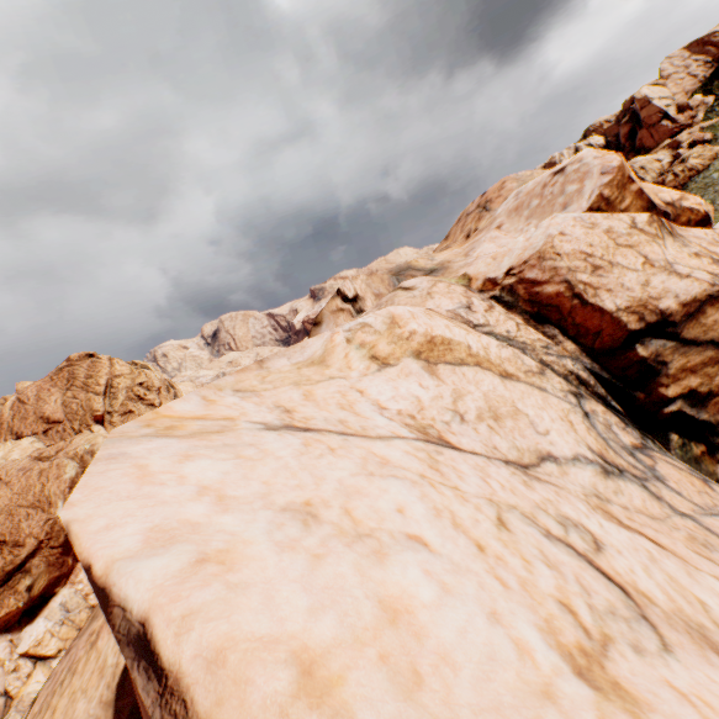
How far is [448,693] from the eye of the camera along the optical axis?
2255 mm

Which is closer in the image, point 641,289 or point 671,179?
point 641,289

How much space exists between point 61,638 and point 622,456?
59.2m

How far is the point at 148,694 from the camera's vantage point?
2.05 m

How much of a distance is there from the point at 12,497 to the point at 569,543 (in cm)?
5659

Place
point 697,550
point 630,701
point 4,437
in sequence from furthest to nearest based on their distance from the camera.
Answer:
point 4,437 → point 697,550 → point 630,701

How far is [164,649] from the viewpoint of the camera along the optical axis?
7.02 feet

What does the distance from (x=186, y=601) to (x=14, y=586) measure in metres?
57.5

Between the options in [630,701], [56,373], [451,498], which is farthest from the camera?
[56,373]

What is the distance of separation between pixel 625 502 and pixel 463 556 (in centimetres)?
545

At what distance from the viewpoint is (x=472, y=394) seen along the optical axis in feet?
28.4

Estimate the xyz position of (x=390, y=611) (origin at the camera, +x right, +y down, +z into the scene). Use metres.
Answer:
(0.20, 1.69, 2.64)

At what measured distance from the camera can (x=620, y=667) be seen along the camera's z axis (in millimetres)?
3145

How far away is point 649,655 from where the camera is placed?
3.46m

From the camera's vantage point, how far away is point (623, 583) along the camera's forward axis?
4.50 metres

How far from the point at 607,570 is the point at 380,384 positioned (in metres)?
4.63

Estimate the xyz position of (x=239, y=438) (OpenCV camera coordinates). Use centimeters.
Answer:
(-145, 96, 471)

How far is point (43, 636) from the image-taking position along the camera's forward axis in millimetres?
41837

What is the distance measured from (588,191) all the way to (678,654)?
16240mm

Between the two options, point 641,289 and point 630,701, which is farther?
point 641,289

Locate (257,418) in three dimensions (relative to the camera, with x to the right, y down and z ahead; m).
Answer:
(-1.45, 0.84, 5.50)

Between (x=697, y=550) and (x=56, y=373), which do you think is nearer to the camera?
(x=697, y=550)

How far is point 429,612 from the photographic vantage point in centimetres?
279
